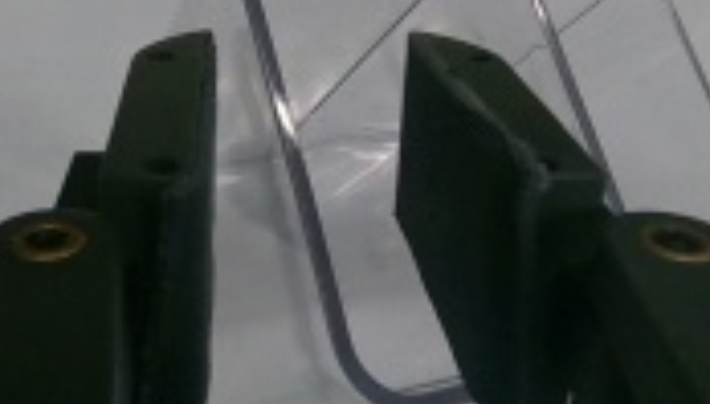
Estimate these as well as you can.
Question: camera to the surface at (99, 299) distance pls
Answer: roughly 67 millimeters

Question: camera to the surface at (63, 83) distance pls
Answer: roughly 189 millimeters

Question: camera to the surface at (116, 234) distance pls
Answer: roughly 75 millimeters

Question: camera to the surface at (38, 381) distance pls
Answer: roughly 59 millimeters

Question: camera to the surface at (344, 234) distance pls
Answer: roughly 211 millimeters

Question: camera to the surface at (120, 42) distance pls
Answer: roughly 198 millimeters

